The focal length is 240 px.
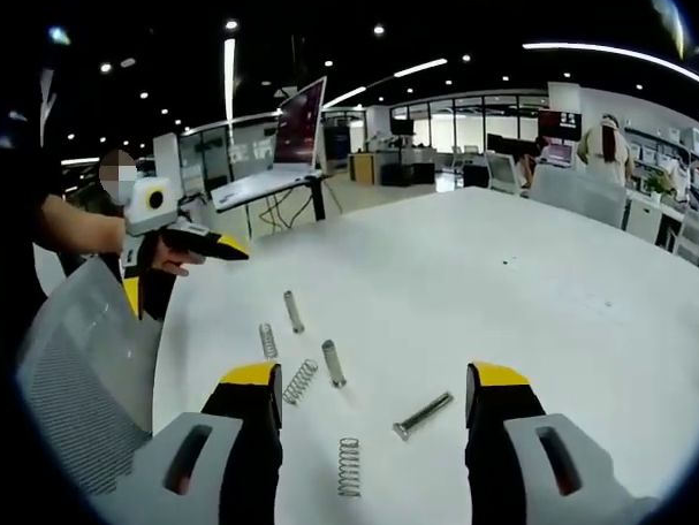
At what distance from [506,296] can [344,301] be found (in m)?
0.240

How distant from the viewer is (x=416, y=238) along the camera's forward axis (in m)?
0.525

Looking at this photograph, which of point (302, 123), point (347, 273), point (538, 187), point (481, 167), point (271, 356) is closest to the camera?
point (271, 356)

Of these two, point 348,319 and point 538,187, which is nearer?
point 348,319

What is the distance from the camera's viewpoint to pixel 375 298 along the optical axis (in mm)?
347

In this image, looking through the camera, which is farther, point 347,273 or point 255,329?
point 347,273

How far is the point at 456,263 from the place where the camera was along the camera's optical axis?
412mm

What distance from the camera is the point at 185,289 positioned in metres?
0.429

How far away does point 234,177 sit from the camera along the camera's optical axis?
4979mm

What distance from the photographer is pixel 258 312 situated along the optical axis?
34.4 centimetres

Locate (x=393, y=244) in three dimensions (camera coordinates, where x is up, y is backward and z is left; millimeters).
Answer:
(38, -513, -93)

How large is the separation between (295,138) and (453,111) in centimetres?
594.9

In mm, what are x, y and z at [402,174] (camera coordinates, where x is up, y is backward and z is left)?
(1886, -4891, -1114)

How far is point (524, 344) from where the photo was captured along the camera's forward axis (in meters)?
0.219

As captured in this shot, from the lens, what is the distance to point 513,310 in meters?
0.275

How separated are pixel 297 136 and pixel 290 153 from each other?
0.063 meters

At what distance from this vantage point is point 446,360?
229mm

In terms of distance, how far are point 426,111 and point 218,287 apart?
21.136ft

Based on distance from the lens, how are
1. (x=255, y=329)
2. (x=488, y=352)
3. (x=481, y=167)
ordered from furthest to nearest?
(x=481, y=167) → (x=255, y=329) → (x=488, y=352)

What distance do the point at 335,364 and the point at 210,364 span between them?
17.3 cm

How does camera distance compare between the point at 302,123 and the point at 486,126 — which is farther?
the point at 486,126

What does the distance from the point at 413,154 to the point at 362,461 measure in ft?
18.645

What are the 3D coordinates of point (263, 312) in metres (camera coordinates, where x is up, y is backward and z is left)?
(-0.075, -0.344, 0.130)
